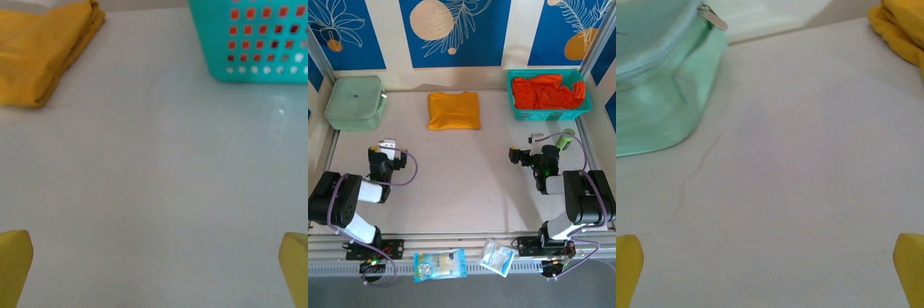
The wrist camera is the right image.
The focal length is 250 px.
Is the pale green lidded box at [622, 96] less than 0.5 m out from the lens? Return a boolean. True
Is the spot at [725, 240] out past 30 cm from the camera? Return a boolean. False
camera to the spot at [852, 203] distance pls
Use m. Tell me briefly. The spot at [852, 203] has a depth from the camera of 0.176 m.
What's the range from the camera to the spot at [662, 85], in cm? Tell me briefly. The depth of the spot at [662, 85] is 22.3 cm.
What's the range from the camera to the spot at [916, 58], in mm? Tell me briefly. The spot at [916, 58] lies at roughly 267 mm from the camera.
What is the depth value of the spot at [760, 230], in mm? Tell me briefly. The range from the camera to the spot at [760, 230] is 176 mm.
